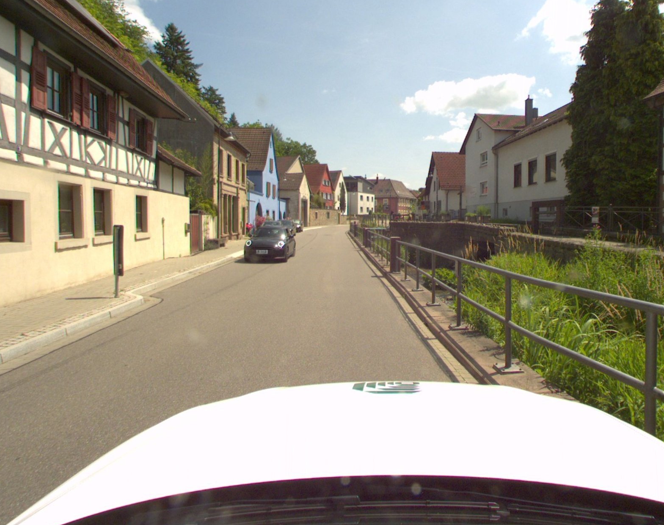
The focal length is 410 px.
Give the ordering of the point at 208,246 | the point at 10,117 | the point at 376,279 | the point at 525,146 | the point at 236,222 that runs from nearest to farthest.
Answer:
the point at 10,117 → the point at 376,279 → the point at 208,246 → the point at 525,146 → the point at 236,222

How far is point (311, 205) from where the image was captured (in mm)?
68750

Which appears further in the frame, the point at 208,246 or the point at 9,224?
the point at 208,246

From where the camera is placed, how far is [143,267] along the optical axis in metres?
13.6

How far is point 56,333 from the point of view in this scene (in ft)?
20.8

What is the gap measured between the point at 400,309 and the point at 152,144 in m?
11.7

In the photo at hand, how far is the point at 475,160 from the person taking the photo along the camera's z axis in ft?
126

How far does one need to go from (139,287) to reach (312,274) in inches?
190

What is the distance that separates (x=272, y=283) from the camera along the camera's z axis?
37.1 ft

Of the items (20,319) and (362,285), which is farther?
(362,285)

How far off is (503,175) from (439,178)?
16.9m

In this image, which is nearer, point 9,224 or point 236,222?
point 9,224

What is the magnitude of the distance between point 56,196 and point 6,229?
1223mm

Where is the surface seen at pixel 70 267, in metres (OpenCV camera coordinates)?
(-5.59, 0.06, 9.72)

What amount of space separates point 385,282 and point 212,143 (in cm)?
1771

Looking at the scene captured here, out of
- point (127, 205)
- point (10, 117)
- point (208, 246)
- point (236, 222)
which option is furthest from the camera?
point (236, 222)

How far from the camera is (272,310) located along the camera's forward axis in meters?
7.78

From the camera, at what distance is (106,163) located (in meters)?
11.7

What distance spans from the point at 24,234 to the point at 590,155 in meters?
21.9

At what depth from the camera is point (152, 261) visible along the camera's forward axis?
15.0 metres

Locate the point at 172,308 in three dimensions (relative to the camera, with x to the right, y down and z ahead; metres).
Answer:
(-2.91, 0.81, 8.19)

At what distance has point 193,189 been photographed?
75.7ft

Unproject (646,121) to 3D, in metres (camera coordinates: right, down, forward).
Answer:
(13.84, -6.08, 16.07)
